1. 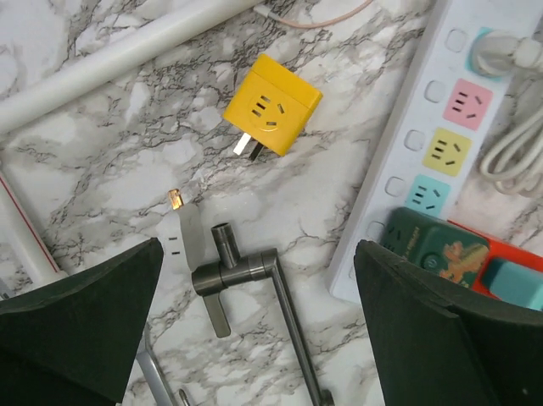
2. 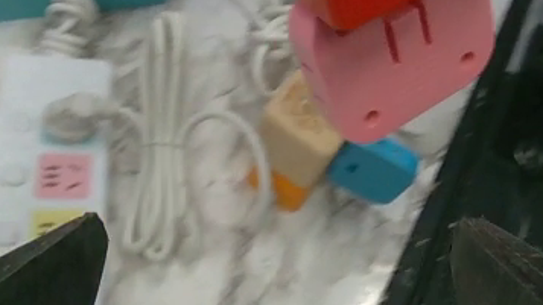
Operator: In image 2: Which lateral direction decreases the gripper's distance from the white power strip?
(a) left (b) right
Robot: (a)
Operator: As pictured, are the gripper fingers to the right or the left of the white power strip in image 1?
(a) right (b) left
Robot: (b)
